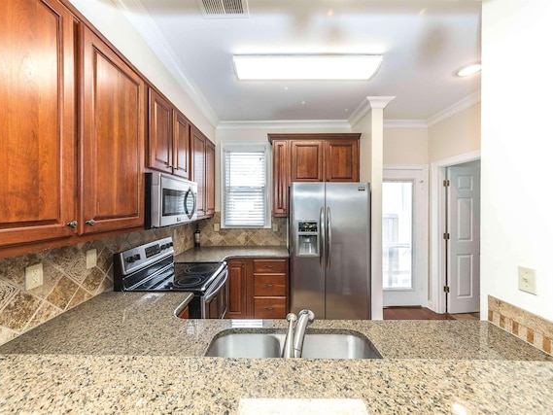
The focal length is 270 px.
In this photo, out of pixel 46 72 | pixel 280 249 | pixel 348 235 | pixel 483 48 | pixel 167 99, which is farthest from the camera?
pixel 280 249

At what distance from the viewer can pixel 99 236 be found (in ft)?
4.10

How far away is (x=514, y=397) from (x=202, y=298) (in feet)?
5.31

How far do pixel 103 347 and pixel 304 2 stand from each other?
2.04 meters

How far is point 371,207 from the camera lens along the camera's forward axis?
3.10 m

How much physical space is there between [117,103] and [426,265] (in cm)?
408

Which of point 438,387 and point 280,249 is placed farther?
point 280,249

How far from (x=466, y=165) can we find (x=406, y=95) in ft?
5.44

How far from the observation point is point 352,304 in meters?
3.03

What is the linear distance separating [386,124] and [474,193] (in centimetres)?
154

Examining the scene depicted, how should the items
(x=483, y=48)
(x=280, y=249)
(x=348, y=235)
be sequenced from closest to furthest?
(x=483, y=48) → (x=348, y=235) → (x=280, y=249)

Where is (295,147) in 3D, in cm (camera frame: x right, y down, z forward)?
(25, -78, 355)

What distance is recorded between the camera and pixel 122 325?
1.24 metres

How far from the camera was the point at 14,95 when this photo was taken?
0.80 m

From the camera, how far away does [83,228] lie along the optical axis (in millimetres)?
1101

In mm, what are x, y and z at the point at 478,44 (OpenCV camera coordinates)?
(1512, -1222, 2068)

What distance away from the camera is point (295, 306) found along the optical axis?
3055 mm

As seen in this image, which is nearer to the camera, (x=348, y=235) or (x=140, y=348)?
(x=140, y=348)

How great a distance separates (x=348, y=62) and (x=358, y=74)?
203 mm

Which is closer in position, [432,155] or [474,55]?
[474,55]

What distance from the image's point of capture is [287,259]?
10.4 feet

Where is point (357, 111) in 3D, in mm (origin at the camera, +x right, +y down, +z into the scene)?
(989, -1182, 3369)

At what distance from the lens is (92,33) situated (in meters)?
1.18
